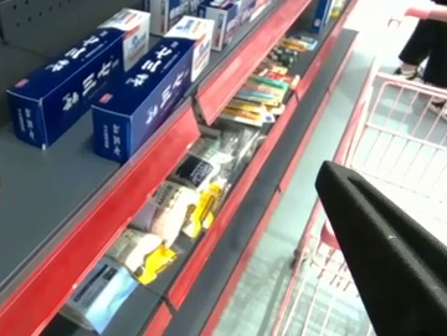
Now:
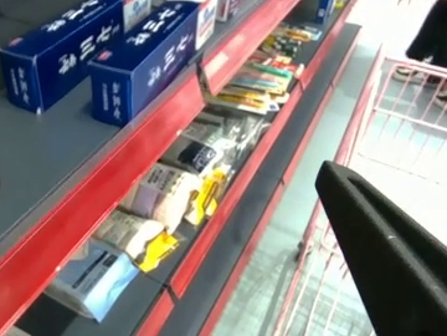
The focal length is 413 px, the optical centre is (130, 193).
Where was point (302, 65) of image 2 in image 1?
[298, 76]
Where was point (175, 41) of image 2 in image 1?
[172, 80]
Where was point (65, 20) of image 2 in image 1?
[68, 60]
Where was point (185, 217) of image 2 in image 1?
[183, 230]
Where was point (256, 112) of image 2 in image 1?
[252, 124]
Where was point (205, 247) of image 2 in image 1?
[202, 258]
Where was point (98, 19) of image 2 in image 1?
[99, 57]
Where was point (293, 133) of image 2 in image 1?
[290, 141]
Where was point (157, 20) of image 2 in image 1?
[154, 59]
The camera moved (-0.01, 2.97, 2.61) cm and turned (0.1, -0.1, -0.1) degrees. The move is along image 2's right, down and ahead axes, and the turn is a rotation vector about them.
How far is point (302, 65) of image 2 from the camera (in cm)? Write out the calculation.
Match in image 1: (298, 76)
Lens distortion: small
Corrected for the turn = (298, 76) rotated by (-0.1, 0.1, 0.1) degrees = (299, 77)
Parallax in y = 77 - 65 = 12 px
Pixels from centre = 77 - 193 = -116 px
Depth = (focal length * move down - pixels from centre * move ahead) / parallax = (413 * 2.97 - (-116) * 2.61) / 12 = (1226.61 - (-302.76)) / 12 = 1529.37 / 12 = 127.4 cm
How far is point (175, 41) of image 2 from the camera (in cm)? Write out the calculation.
Match in image 1: (172, 80)
Lens distortion: small
Corrected for the turn = (172, 80) rotated by (-0.1, 0.1, 0.1) degrees = (173, 81)
Parallax in y = 81 - 41 = 40 px
Pixels from centre = 81 - 193 = -112 px
Depth = (focal length * move down - pixels from centre * move ahead) / parallax = (413 * 2.97 - (-112) * 2.61) / 40 = (1226.61 - (-292.32)) / 40 = 1518.93 / 40 = 38.0 cm
